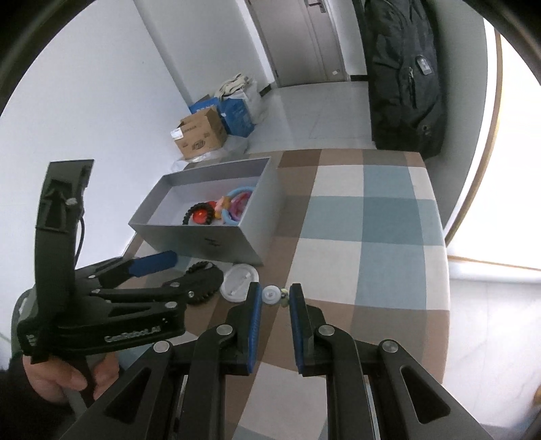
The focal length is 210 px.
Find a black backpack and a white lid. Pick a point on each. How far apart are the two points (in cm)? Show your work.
Black backpack: pixel (404, 86), depth ≈ 25.6 cm
White lid: pixel (237, 278), depth ≈ 20.4 cm
Offset in the image plane ≈ 42.3 cm
Depth offset = 25.6 − 20.4 = 5.2 cm
Total distance = √(offset in the image plane² + depth offset²) = √(42.3² + 5.2²) = 42.6 cm
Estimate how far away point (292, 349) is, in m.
0.149
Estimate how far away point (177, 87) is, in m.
1.021
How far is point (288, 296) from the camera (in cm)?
11.8
